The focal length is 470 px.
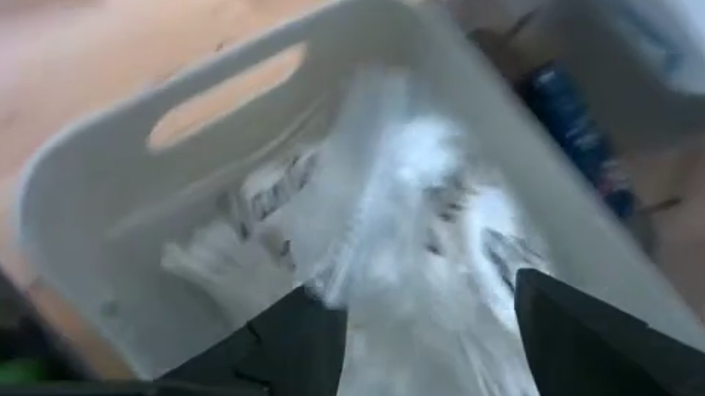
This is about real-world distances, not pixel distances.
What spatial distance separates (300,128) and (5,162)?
0.342ft

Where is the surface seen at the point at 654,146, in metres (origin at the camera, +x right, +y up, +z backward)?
(0.183, 0.031, -0.271)

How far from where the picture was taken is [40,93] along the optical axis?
0.616 feet

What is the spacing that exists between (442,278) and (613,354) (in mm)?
89

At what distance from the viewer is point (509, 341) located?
0.501 ft

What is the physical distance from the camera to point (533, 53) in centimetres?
28.9

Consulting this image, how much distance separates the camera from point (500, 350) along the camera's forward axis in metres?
0.15

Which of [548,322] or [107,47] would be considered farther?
[107,47]

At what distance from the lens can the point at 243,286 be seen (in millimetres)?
166

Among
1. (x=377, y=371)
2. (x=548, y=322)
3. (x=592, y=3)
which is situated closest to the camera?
(x=548, y=322)

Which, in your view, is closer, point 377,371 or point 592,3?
point 377,371

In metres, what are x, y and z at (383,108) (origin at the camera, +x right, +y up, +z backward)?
(0.012, 0.034, -0.177)

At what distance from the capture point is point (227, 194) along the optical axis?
0.17 m

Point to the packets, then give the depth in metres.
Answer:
(415, 214), 0.159 metres

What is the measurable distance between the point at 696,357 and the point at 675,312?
0.389 ft

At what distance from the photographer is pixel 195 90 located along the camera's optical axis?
13.0 centimetres

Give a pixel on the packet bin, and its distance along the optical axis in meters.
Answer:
(95,185), 0.123 meters

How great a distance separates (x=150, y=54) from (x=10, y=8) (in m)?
0.05

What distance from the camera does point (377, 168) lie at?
169 millimetres
